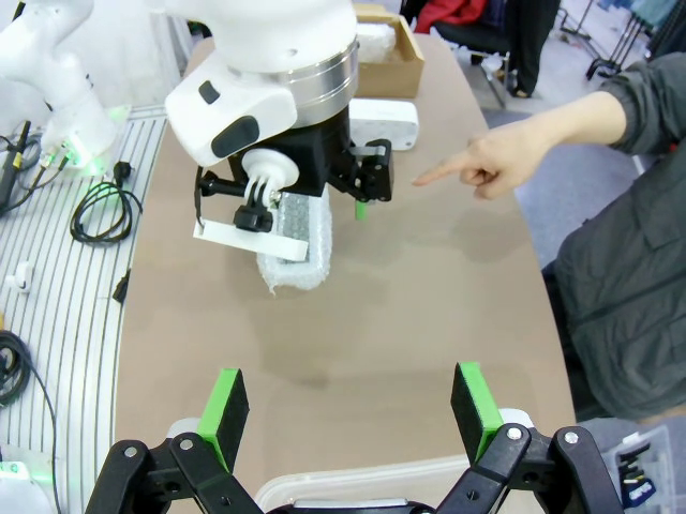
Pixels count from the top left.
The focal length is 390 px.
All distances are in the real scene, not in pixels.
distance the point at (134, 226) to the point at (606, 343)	86.5 cm
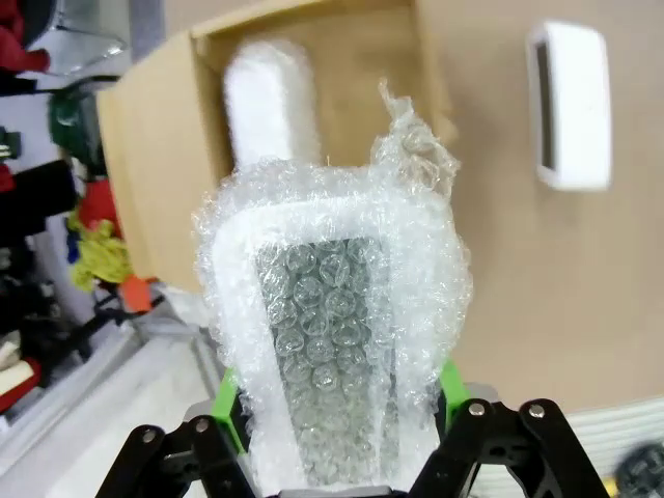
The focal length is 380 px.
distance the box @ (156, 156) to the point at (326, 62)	18.7 cm
